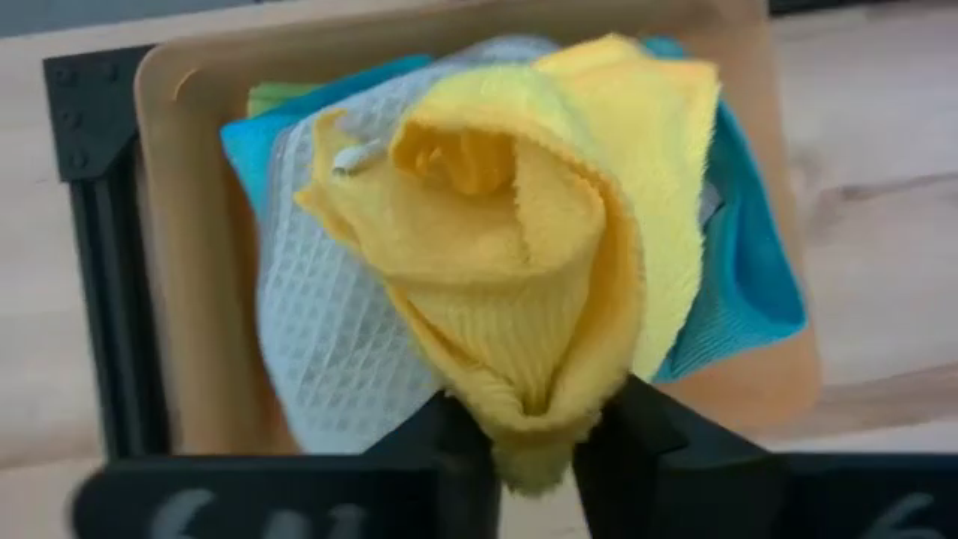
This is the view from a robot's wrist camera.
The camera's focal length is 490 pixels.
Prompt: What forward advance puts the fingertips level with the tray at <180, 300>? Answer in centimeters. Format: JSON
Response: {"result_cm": 10.0}

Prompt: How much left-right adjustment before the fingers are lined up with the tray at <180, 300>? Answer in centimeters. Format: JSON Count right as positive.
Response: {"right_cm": -14.5}

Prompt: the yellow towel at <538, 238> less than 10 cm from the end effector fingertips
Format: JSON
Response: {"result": true}

